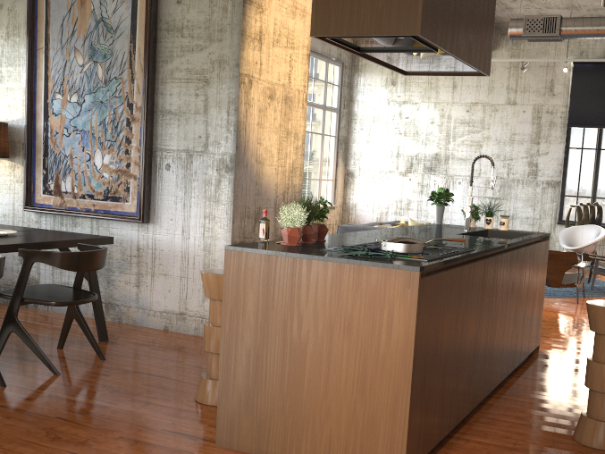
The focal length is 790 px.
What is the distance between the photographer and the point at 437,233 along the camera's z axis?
7.04 metres

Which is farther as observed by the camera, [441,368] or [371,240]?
[371,240]

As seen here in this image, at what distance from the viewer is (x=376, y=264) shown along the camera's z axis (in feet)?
14.4

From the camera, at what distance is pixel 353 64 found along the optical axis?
1927 cm

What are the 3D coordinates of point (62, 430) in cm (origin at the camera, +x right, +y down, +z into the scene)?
(-153, 130, 508)

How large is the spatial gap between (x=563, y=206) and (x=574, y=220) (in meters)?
0.37

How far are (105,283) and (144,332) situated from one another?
2.80 ft

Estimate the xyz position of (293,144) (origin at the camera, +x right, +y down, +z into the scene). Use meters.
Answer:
(-0.10, -0.92, 8.92)

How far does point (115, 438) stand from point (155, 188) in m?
3.75

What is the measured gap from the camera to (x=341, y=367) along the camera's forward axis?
4.52 m

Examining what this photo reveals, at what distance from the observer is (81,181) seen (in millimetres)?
8639

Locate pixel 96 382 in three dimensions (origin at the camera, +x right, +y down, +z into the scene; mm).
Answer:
(-1606, 1214, 6225)

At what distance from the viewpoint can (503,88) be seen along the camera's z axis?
1768 cm

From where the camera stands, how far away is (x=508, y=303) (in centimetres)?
654

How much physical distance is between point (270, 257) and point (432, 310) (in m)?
1.00

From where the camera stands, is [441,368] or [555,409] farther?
[555,409]

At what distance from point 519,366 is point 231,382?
144 inches

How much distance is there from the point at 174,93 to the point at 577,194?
38.0 feet

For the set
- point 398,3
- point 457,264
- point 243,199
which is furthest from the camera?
point 243,199

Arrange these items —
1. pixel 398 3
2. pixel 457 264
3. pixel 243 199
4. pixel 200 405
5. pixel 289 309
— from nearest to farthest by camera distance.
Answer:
pixel 398 3 → pixel 289 309 → pixel 457 264 → pixel 200 405 → pixel 243 199

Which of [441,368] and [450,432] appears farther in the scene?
[450,432]

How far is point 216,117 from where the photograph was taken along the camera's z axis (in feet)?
26.0

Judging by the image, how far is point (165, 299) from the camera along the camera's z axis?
8283 millimetres
